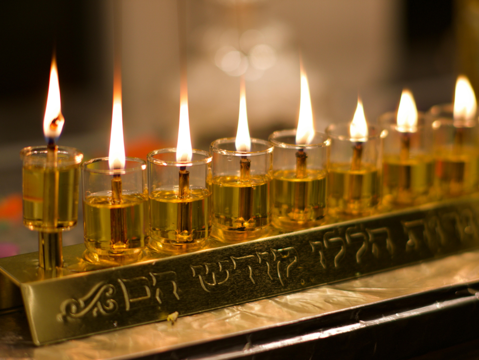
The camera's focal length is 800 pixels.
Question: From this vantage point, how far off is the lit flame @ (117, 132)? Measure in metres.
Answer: 0.309 metres

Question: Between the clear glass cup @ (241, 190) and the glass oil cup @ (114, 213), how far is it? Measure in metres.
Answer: 0.051 metres

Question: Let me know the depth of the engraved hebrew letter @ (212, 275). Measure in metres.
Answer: 0.315 metres

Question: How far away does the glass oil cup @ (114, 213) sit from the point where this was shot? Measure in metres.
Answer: 0.299 metres

